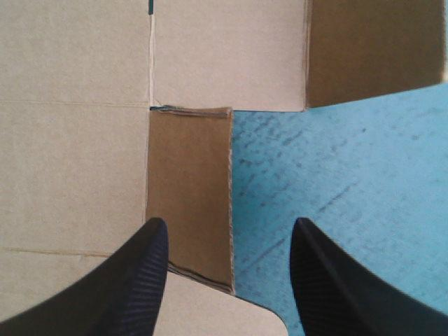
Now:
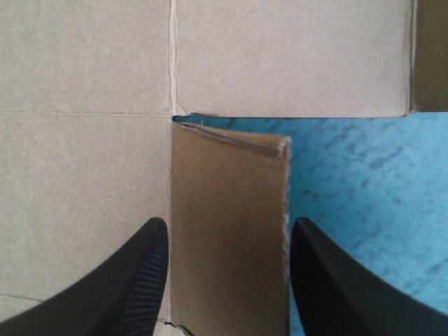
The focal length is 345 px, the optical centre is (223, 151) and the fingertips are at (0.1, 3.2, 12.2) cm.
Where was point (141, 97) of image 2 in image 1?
[126, 92]
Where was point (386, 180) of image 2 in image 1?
[292, 152]
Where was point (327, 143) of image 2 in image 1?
[256, 128]
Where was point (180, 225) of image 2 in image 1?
[155, 183]
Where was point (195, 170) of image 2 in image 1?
[169, 139]
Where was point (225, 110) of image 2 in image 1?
[188, 104]
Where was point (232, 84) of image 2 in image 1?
[193, 86]
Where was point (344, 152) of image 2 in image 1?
[267, 134]
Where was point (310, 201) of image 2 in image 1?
[245, 168]
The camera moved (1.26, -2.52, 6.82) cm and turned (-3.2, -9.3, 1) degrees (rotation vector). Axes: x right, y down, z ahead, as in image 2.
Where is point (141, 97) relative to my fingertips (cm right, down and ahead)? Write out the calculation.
In image 1: (126, 92)
Lens distortion: small
Corrected for the turn = (126, 92) rotated by (3.2, 9.3, -1) degrees = (182, 75)
Shift in x = 182 − 141 = 41 px
Pixels from centre = 182 − 223 = -41 px
Depth = (focal length × move right − pixels from centre × move ahead) ÷ shift = (345 × 1.26 − (-41) × 6.82) ÷ 41 = (434.7 − (-279.62)) ÷ 41 = 714.32 ÷ 41 = 17.4 cm
Right of the camera = (x − centre x) × depth ÷ focal length = (141 − 223) × 17.4 ÷ 345 = -4.1 cm
Down from the camera = (y − centre y) × depth ÷ focal length = (97 − 151) × 17.4 ÷ 345 = -2.7 cm
From the fingertips = (right, down, depth) − fingertips = (-4.1, -2.7, 17.4) − (0.1, 3.2, 12.2) = (-4.2, -5.9, 5.2) cm
Would closing now pinch that exact spot? no
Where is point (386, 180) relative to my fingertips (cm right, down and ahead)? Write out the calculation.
In image 1: (292, 152)
Lens distortion: small
Corrected for the turn = (292, 152) rotated by (3.2, 9.3, -1) degrees = (353, 130)
Shift in y = 130 − 180 = -50 px
Pixels from centre = 130 − 151 = -21 px
Depth = (focal length × move down − pixels from centre × move ahead) ÷ shift = (345 × (-2.52) − (-21) × 6.82) ÷ (-50) = (-869.4 − (-143.22)) ÷ (-50) = -726.18 ÷ (-50) = 14.5 cm
Right of the camera = (x − centre x) × depth ÷ focal length = (386 − 223) × 14.5 ÷ 345 = 6.9 cm
Down from the camera = (y − centre y) × depth ÷ focal length = (180 − 151) × 14.5 ÷ 345 = 1.2 cm
From the fingertips = (right, down, depth) − fingertips = (6.9, 1.2, 14.5) − (0.1, 3.2, 12.2) = (6.8, -2.0, 2.3) cm
Would closing now pinch that exact spot? no
